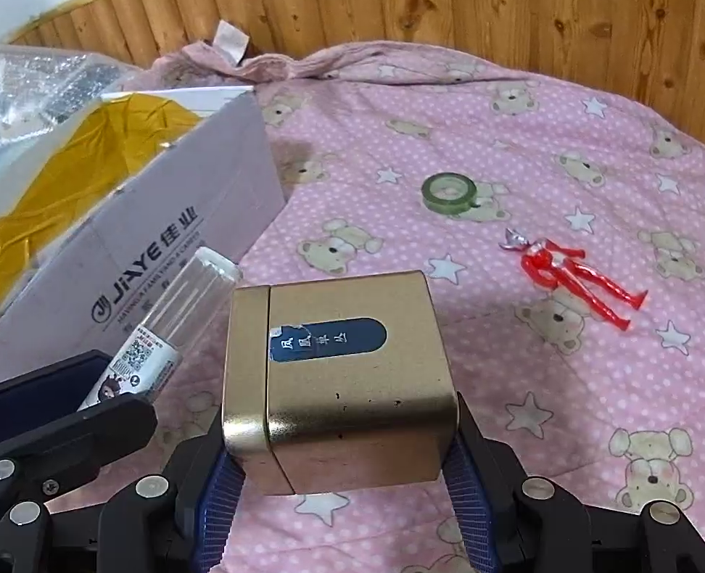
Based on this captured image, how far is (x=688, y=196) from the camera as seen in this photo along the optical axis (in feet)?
1.10

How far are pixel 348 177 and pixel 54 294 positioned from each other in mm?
291

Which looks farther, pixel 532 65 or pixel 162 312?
pixel 532 65

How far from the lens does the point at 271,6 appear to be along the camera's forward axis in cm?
53.7

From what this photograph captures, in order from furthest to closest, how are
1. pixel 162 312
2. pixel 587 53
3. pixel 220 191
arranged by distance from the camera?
pixel 587 53, pixel 220 191, pixel 162 312

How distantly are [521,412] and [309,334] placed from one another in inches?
7.44

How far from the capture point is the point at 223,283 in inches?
5.66

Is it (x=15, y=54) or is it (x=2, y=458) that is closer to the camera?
(x=2, y=458)

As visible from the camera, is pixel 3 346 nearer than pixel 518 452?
Yes

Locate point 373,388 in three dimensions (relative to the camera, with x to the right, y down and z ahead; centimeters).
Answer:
(0.4, 2.2, 9.3)

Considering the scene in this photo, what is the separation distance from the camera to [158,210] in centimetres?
27.1

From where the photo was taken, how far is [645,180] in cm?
35.6

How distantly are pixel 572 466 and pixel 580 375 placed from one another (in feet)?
0.20

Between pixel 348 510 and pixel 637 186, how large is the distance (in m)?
0.37

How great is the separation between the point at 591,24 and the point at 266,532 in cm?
54.0

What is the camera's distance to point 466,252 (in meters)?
0.34

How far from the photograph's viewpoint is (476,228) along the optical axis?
353 mm

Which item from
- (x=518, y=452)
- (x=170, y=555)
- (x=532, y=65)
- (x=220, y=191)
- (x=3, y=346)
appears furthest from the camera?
(x=532, y=65)

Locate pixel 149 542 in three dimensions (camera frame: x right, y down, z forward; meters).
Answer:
(-0.035, 0.044, 0.062)

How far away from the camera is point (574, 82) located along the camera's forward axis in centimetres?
43.3

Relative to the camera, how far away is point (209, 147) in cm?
29.6

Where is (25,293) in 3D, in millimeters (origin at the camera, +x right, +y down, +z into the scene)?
(-176, 4, 193)

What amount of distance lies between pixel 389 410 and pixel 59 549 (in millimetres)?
73
